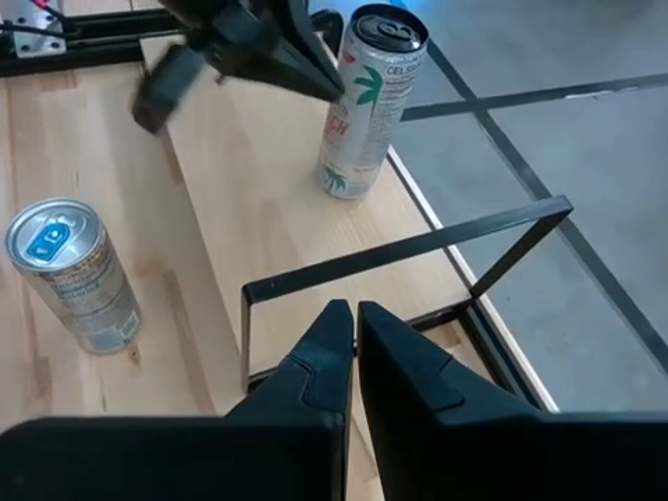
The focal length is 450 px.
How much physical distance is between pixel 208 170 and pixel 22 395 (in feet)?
0.759

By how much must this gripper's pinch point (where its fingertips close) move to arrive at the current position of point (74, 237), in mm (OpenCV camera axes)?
(-158, -25, 147)

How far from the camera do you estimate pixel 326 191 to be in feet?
1.371

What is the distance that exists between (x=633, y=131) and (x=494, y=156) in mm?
767

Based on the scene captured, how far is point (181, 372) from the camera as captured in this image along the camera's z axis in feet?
1.168

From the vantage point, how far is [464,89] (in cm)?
202.0

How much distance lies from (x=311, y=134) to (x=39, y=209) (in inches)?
10.39

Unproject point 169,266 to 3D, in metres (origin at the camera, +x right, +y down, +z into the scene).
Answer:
(-0.148, 0.014, 0.402)

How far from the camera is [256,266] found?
367 mm

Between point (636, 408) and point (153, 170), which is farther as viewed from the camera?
point (636, 408)

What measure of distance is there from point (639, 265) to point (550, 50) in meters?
1.266

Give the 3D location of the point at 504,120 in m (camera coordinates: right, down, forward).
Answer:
(0.728, -0.557, 1.949)

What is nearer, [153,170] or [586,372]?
[153,170]

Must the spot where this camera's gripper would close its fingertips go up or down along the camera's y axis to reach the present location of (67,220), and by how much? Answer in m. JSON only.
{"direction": "up", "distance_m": 0.035}

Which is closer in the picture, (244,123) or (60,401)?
(60,401)

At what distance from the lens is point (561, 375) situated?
4.422 ft

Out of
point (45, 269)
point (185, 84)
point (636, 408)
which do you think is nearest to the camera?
point (185, 84)

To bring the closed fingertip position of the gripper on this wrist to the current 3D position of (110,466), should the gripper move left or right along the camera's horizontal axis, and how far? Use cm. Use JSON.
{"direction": "left", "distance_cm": 2.4}

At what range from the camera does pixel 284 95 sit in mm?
482

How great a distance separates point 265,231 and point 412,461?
330 mm

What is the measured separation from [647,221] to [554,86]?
0.782m

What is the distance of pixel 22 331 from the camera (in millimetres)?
351

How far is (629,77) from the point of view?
7.525 feet

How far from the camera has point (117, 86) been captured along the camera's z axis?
1.677 feet

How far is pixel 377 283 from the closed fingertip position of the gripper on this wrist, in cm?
26.9

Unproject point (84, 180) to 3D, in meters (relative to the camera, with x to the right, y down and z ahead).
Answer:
(-0.247, -0.069, 0.436)

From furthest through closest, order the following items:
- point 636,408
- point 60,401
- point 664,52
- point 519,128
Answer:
point 664,52 → point 519,128 → point 636,408 → point 60,401
